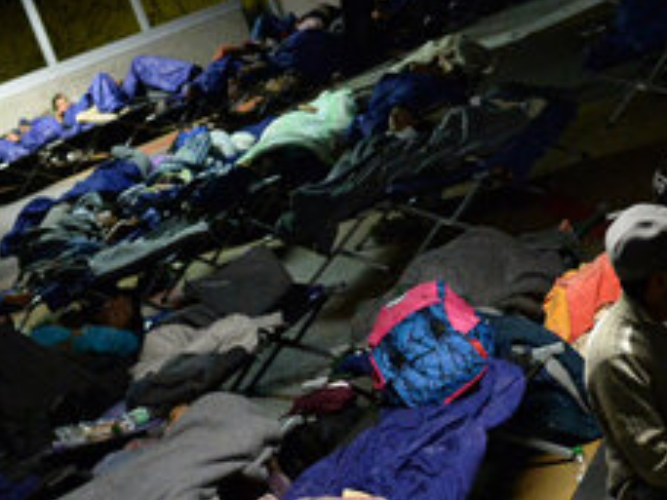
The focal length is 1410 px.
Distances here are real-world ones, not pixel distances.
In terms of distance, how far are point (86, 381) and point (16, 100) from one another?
14680mm

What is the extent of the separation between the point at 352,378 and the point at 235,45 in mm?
15692

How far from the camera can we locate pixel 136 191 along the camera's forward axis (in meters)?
12.7

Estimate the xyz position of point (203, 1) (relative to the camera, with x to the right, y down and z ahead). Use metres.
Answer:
(-1.93, -3.88, 23.53)

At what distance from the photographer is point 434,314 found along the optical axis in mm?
6305

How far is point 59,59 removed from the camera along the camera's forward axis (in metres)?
22.7

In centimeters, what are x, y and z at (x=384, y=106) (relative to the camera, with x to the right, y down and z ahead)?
(41, -109, 1109)

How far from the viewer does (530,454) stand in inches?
240

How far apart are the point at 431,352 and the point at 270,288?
103 inches

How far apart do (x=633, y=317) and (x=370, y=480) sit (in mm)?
1769

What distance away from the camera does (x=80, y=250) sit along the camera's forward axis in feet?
35.6

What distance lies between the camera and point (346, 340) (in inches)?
332

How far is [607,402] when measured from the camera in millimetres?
4009

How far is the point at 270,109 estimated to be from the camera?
1761 cm

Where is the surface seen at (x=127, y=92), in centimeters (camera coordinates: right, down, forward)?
(-270, -212, 2049)

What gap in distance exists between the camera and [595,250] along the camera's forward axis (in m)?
7.66

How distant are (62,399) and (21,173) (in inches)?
492
